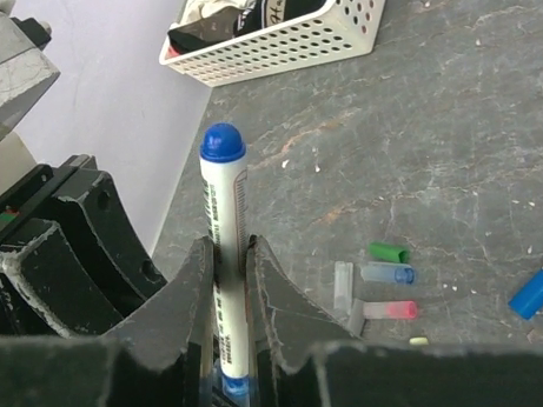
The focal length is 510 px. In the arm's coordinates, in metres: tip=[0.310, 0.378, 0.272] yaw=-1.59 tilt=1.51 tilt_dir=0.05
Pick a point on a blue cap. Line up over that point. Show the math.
Blue cap: at (224, 147)
Spot straight below the gripper: (542, 387)
Gap right in the image ≈ 0.024 m (measured in the arm's xy plane; from this camera angle, the point appears left of the landing spot)
Gap up in the image ≈ 0.009 m
Image right, in the arm's axes = (cos(yaw), sin(yaw)) = (cos(-1.59), sin(-1.59)) = (-0.019, -1.000)
Image up, in the arm's axes = (-sin(yaw), cos(yaw)) = (1.000, -0.019)
Move = gap right * image right + gap up * image up = 0.024 * (-0.019, -1.000) + 0.009 * (1.000, -0.019) = (0.009, -0.024) m
New position = tip + move = (0.310, 0.378) + (0.009, -0.024) = (0.319, 0.354) m
Distance to move = sqrt(0.009^2 + (-0.024)^2) = 0.026 m
Lined up to begin with (within 0.02 m)? 0.026 >= 0.02, so no
